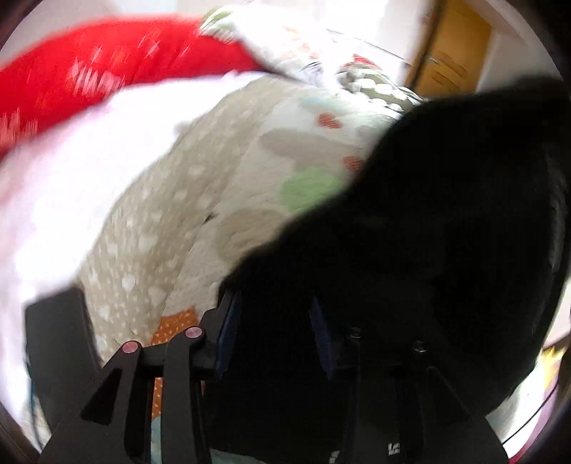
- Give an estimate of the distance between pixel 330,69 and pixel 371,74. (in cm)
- 11.8 centimetres.
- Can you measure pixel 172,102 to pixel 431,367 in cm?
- 46.1 centimetres.
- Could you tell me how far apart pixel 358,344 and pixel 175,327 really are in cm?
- 11.6 centimetres.
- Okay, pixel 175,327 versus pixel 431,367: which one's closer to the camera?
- Pixel 431,367.
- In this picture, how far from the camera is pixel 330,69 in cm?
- 47.6 centimetres.
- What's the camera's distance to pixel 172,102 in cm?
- 32.1 centimetres.
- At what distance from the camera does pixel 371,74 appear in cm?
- 43.4 centimetres.
